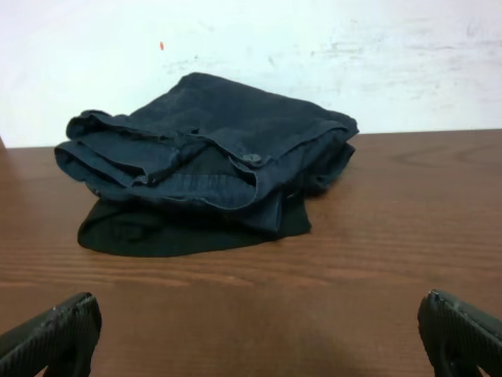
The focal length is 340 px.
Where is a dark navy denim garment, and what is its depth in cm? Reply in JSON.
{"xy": [277, 137], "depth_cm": 35.9}
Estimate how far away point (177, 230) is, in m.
0.378
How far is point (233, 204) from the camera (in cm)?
29.9
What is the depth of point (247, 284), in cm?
32.5
